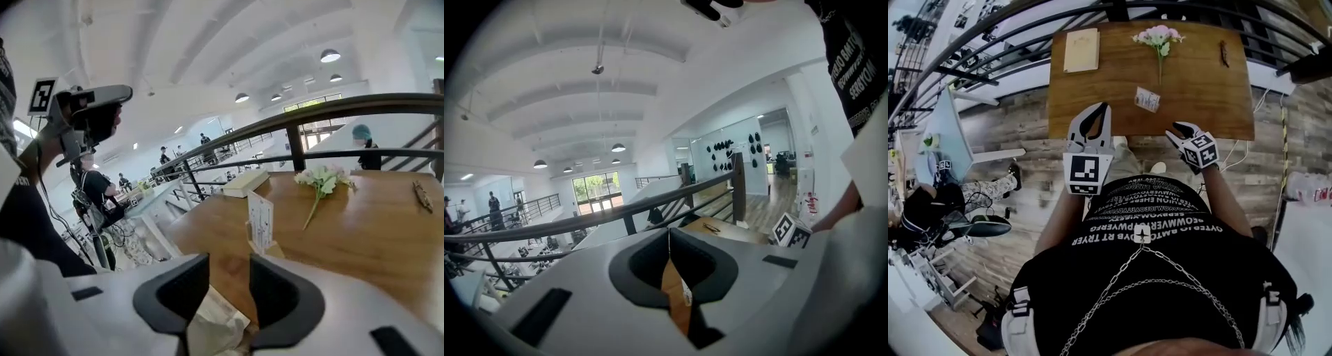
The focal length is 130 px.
Find the depth of the card stand at (259, 220). Report lengths in centimetres. No need to be exact. Tell me briefly.
=> About 23 cm.
Need depth of the surface at (266, 191) from the camera. Report lengths in centimetres. No need to be exact. Answer in a sentence.
=> It's roughly 50 cm from the lens.
Estimate the camera's range to the surface at (222, 70). Report lengths in centimetres. No need to be exact. Tell me briefly.
=> Depth: 398 cm.
What is the range offset of the surface at (158, 216) behind the surface at (317, 111) in centimetres? No need to be exact. Tell me briefly.
=> About 246 cm further away.
What distance is there between the card stand at (259, 220) and the surface at (216, 293) in centimetres? No need to be exact. Tell me briefly.
=> Somewhere around 17 cm.
